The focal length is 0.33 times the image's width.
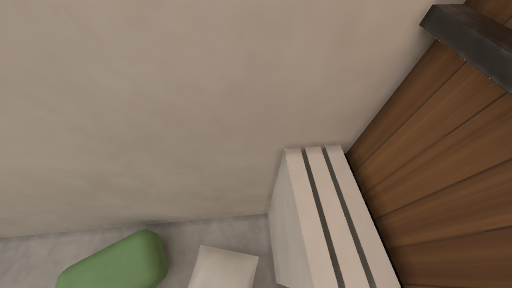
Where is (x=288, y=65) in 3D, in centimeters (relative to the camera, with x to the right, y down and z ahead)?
(8.3, -20.1, 47.4)

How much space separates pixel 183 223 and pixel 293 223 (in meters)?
1.23

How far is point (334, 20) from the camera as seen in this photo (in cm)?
39.6

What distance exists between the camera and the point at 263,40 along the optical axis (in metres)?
0.42

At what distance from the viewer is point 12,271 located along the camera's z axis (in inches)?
54.52

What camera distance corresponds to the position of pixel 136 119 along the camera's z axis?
578 mm

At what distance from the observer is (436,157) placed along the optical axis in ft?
1.54

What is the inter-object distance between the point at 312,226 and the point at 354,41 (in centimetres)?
55.2

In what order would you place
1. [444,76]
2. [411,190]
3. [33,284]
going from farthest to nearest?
[33,284], [411,190], [444,76]

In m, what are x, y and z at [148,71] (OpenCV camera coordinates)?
(-0.263, -0.177, 0.452)

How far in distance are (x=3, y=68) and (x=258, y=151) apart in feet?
2.36

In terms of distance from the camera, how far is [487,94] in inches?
14.32

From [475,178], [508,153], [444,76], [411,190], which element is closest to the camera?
[508,153]

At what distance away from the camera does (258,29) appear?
0.40 metres

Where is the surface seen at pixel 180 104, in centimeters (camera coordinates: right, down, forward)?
(-22.3, -11.6, 54.5)

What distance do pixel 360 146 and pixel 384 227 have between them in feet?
1.01

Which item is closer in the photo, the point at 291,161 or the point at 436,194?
the point at 436,194

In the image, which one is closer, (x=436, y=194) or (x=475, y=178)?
(x=475, y=178)

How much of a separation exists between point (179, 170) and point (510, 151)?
98.6 centimetres

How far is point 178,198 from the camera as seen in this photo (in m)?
1.16

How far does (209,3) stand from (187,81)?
19.1 centimetres

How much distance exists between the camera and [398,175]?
23.16 inches
